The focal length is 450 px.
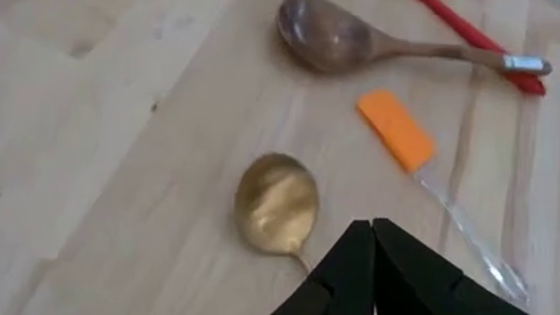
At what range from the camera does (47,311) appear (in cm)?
20.0

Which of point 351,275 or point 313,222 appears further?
point 313,222

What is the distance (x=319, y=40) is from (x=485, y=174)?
0.149 m

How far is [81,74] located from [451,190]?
0.233m

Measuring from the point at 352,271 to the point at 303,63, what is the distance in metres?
0.234

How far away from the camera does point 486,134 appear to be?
12.57 inches

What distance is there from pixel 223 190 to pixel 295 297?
179 millimetres

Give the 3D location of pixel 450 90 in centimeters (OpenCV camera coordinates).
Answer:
(13.0, -5.1, 32.7)

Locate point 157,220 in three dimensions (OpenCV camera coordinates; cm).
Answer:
(-6.0, 3.1, 22.8)

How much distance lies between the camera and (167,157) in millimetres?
242

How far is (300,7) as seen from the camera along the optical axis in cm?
28.9

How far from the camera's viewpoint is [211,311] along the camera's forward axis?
21.7cm

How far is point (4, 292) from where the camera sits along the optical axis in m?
0.198

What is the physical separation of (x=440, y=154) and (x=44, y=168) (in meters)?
0.235

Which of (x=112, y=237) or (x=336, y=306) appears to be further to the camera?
(x=112, y=237)

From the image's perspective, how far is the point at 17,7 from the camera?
0.253 metres

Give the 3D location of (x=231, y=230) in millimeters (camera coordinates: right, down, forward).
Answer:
(-24, 38, 236)

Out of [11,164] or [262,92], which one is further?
[262,92]

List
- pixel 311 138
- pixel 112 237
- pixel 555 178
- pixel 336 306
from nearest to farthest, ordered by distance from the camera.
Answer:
pixel 336 306
pixel 112 237
pixel 311 138
pixel 555 178

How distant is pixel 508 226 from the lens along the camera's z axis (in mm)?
290

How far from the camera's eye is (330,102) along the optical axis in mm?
289

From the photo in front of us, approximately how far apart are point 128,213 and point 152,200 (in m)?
0.013

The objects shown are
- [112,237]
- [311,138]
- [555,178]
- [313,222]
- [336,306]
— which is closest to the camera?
[336,306]
